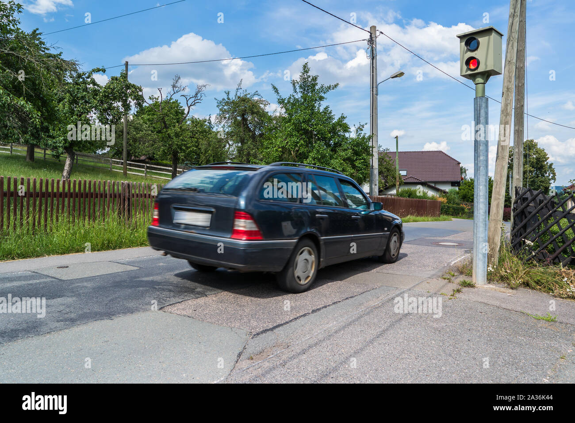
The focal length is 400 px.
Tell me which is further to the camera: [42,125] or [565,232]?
[42,125]

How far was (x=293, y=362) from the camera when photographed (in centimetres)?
310

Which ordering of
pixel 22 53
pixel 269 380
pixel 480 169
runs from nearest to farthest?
pixel 269 380 < pixel 480 169 < pixel 22 53

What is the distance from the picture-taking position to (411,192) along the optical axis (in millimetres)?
43031

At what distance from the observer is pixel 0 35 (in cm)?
1642

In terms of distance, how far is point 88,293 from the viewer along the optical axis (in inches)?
189

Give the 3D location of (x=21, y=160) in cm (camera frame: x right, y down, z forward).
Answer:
(-2188, -417, 3281)

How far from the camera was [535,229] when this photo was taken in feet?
21.7

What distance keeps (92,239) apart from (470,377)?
24.9 feet

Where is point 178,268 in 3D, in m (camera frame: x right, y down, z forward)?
(-1.77, 0.92, 6.48)

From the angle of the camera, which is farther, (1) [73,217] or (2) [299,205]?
(1) [73,217]

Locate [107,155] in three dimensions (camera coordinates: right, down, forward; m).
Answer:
(-29.09, -8.98, 64.44)

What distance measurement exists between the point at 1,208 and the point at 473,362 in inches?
326

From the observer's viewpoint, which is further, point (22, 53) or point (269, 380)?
point (22, 53)

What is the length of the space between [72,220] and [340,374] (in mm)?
7883

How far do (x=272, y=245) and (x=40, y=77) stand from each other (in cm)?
1671

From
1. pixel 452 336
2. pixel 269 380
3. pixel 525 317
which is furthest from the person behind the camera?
pixel 525 317

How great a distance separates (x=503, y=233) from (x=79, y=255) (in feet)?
25.3

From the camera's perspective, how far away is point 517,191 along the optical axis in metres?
7.34

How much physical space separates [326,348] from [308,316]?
89cm

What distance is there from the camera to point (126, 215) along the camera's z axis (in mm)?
10156

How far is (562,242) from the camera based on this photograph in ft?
20.6

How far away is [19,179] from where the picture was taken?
7.96 meters
